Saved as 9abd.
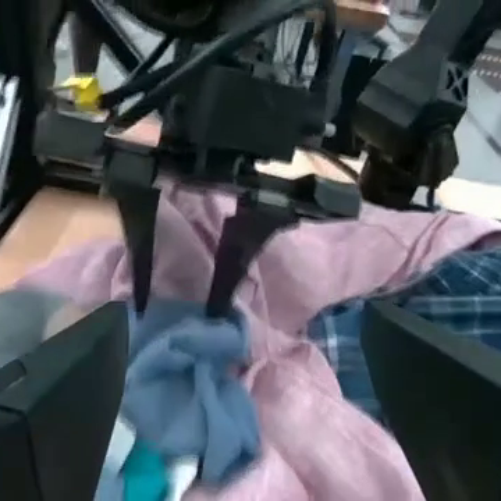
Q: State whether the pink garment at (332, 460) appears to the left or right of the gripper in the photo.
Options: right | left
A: right
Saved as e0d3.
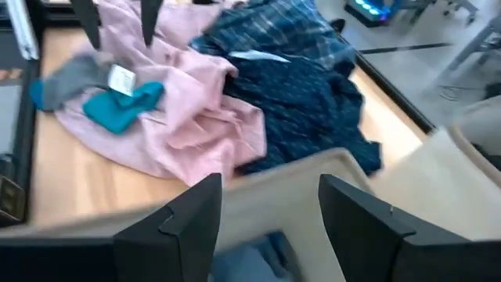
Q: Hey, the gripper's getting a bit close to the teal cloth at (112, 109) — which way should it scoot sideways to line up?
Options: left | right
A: left
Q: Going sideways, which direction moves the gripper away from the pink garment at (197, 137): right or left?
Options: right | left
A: right
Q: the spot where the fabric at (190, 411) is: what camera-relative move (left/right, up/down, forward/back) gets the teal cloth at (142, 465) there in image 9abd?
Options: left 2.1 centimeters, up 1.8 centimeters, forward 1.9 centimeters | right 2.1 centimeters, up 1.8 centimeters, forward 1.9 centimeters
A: right 2.1 centimeters, up 1.8 centimeters, forward 1.9 centimeters
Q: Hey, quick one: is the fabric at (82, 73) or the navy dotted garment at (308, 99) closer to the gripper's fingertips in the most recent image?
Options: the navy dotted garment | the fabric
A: the navy dotted garment
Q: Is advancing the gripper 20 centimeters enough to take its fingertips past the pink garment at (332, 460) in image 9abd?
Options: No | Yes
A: Yes
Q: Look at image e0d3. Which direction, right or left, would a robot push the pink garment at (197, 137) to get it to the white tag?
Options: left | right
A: left
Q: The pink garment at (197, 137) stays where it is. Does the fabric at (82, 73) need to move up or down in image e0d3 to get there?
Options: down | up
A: down
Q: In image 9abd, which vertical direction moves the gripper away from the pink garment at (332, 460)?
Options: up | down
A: up
